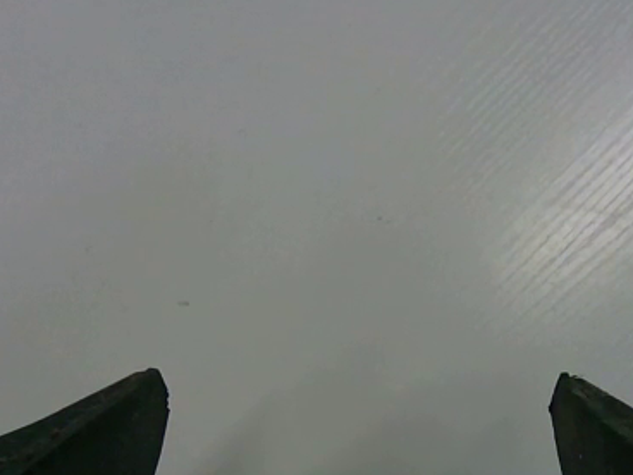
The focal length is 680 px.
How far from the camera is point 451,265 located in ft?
0.802

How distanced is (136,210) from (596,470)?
215 millimetres

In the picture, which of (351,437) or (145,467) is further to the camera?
(351,437)

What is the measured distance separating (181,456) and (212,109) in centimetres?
13.7

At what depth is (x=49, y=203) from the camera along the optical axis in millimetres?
293

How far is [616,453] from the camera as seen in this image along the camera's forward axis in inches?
3.95

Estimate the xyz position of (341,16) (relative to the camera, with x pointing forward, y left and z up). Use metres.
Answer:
(0.271, -0.010, 0.085)

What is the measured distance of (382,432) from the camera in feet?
0.793

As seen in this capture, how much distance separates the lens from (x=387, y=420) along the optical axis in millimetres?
242

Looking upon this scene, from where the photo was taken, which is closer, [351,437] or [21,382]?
[351,437]

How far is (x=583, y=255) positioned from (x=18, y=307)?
0.227 metres

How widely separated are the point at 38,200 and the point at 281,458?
0.484 feet

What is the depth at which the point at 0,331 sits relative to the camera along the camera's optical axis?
0.291 meters

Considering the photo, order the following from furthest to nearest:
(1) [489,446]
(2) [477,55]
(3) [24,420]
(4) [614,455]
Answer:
(3) [24,420], (2) [477,55], (1) [489,446], (4) [614,455]

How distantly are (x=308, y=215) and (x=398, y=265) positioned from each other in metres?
0.040

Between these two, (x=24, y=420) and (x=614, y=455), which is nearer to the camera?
(x=614, y=455)

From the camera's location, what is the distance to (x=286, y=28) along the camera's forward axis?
0.277 meters

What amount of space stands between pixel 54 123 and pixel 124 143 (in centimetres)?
3.4

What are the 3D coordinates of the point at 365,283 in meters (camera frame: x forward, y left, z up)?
(0.252, -0.019, -0.017)

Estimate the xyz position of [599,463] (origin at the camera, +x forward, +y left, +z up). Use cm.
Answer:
(10.9, -4.9, -3.9)

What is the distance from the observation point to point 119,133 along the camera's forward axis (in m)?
0.289

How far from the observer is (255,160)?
0.892ft

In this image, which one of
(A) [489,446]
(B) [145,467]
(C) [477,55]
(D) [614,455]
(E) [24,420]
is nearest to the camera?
(D) [614,455]
